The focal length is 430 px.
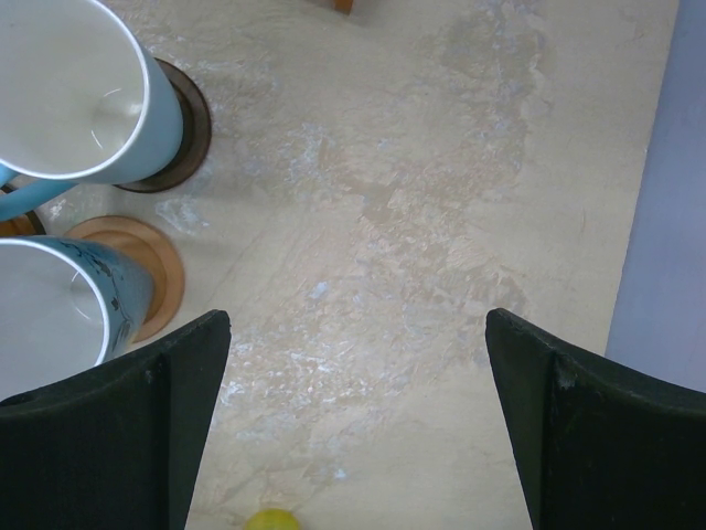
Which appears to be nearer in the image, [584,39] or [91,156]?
[91,156]

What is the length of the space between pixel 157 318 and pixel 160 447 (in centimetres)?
23.0

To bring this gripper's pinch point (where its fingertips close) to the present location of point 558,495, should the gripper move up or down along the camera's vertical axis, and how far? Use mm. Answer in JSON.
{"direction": "down", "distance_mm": 34}

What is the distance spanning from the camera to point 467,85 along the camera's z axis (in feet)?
1.059

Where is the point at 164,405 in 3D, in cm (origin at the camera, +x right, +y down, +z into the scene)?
(-4.6, 3.2, 10.0)

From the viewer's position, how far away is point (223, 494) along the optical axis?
0.333 m

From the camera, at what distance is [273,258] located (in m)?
0.318

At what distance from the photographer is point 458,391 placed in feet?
1.149

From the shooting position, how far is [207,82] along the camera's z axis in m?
0.297

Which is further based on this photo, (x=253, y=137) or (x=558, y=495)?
(x=253, y=137)

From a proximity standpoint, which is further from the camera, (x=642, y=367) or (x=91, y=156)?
(x=642, y=367)

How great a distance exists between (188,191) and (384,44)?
17.6cm

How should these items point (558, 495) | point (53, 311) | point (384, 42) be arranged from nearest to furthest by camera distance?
point (558, 495)
point (53, 311)
point (384, 42)

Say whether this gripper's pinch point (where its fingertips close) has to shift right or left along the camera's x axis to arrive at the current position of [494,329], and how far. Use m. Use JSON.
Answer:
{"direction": "right", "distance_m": 0.045}

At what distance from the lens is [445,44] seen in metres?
0.317

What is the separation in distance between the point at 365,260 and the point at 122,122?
189mm

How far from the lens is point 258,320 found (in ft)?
1.054

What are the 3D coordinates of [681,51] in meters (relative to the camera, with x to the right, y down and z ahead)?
(0.256, -0.175, 0.341)

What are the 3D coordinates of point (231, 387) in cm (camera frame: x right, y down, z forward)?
(-9.7, 8.7, 32.4)

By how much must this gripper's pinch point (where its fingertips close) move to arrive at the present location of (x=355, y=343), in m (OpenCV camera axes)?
(-0.002, 0.040, 0.184)

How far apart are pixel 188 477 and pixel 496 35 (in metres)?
0.344

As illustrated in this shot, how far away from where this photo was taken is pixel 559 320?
0.356 metres

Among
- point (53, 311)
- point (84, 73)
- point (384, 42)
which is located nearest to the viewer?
point (84, 73)

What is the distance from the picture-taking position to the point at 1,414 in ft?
0.209

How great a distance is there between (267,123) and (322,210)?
0.237 feet

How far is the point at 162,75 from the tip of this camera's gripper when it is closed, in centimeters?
16.9

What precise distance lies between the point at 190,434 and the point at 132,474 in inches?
1.12
